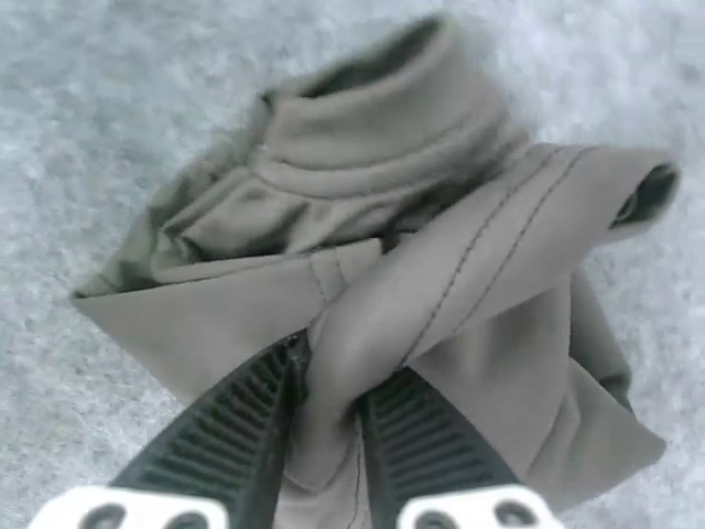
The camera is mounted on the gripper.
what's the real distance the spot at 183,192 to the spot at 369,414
8.3 centimetres.
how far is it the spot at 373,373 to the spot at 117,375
10.8 centimetres.
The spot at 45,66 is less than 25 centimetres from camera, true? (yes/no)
Yes.
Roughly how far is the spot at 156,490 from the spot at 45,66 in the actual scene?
12.0 centimetres.
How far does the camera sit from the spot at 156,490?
7.6 centimetres.
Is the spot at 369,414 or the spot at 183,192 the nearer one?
The spot at 369,414.
